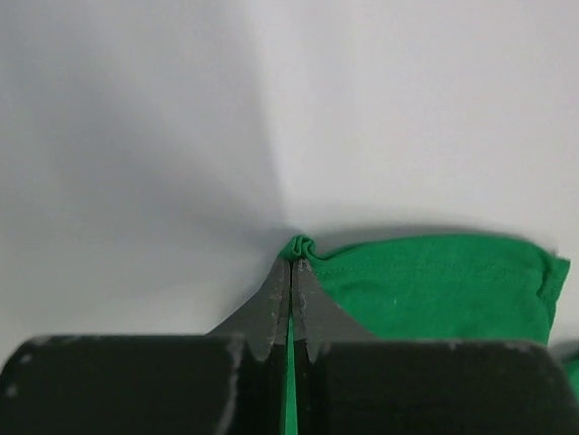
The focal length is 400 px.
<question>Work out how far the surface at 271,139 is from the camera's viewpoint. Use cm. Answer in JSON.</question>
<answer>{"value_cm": 14.0}</answer>
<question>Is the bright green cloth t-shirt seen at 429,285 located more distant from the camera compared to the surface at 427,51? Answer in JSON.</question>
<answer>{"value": true}</answer>
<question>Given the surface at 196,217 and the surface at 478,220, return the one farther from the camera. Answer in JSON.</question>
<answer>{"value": "surface at 478,220"}</answer>
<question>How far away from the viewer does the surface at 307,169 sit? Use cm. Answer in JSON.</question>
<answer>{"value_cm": 14.7}</answer>
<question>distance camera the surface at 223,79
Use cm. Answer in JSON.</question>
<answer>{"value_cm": 13.1}</answer>
